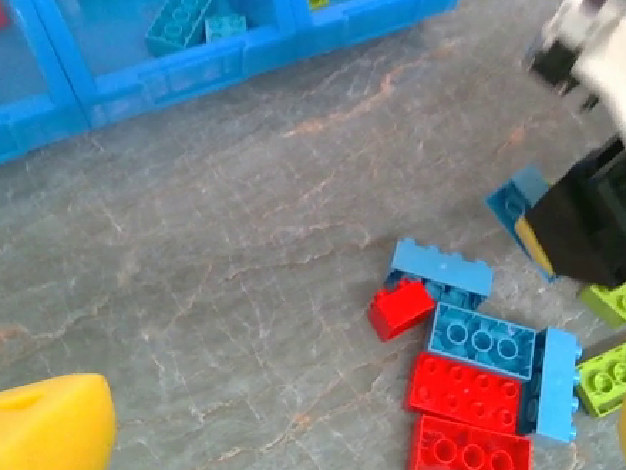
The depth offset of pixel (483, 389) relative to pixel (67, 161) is -7.2 centimetres.
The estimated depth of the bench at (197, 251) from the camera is 37.5 centimetres.
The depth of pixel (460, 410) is 32.3 centimetres.
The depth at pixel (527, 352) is 33.9 centimetres.
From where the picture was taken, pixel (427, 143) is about 42.5 centimetres away.
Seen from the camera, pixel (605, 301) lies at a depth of 35.8 centimetres.
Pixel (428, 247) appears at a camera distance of 35.6 centimetres.
